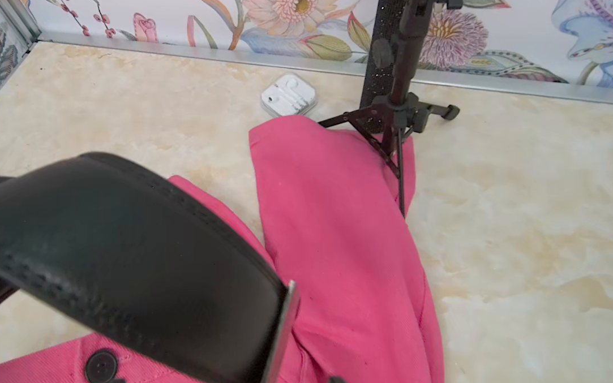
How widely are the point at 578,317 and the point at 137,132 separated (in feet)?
1.661

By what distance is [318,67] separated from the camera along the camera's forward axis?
53.9cm

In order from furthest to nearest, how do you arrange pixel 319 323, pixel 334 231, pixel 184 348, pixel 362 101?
1. pixel 362 101
2. pixel 334 231
3. pixel 319 323
4. pixel 184 348

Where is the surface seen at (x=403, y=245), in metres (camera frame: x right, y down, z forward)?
(0.081, 0.044, 0.363)

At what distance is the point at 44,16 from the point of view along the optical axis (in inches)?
24.78

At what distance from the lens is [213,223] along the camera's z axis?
9.0 centimetres

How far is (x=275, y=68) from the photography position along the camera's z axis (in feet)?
1.771

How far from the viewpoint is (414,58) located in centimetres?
33.1

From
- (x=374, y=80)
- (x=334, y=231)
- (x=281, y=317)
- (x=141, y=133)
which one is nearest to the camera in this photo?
(x=281, y=317)

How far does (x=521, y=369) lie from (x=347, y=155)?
0.221 metres

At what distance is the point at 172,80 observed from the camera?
0.542m

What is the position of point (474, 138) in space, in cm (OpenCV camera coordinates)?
(17.8, -5.5, 47.2)

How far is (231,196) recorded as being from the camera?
440 millimetres

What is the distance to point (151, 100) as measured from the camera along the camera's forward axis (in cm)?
52.4

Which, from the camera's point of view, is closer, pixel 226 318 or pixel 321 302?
pixel 226 318

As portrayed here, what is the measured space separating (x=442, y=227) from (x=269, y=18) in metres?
0.337

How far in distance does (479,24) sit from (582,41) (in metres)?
0.102

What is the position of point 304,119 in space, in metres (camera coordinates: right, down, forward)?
(-0.006, -0.078, 0.442)

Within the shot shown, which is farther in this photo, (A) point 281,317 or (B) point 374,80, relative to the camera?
(B) point 374,80

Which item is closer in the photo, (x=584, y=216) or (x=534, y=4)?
(x=584, y=216)

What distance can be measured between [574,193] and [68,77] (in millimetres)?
683

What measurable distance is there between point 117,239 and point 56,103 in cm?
60.4

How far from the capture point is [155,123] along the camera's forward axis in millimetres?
502
